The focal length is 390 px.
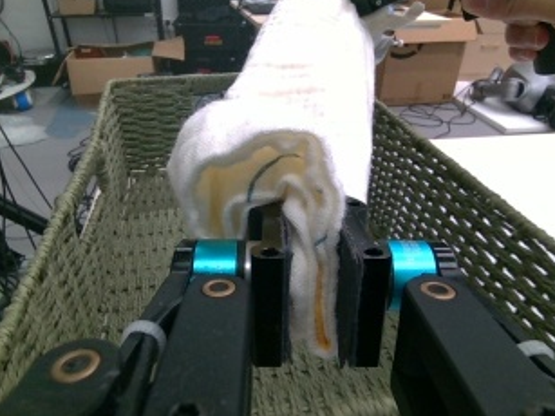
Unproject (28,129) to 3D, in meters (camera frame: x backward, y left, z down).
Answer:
(-2.098, 1.368, -0.431)

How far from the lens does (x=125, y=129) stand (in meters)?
0.434

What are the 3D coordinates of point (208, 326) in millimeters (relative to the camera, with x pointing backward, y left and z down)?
(-60, 11, 18)

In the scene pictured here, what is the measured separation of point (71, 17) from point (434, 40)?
92.85 inches

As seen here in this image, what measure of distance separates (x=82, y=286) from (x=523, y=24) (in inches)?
13.14

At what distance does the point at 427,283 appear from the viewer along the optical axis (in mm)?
72

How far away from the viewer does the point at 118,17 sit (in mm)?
2685

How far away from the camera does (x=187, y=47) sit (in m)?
2.624

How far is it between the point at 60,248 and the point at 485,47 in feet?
10.506

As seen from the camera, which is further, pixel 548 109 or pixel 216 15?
pixel 216 15

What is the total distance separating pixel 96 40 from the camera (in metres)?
2.768

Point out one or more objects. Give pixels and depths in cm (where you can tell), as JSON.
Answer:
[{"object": "basket", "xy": [461, 226], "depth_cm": 26.5}, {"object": "towel", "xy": [290, 145]}]

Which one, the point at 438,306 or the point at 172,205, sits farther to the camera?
the point at 172,205

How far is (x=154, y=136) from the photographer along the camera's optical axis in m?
0.448

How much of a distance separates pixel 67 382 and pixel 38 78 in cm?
320.3

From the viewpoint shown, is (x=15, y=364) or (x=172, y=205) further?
(x=172, y=205)

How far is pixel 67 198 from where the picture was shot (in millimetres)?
239

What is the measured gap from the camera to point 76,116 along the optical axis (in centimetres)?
231.5
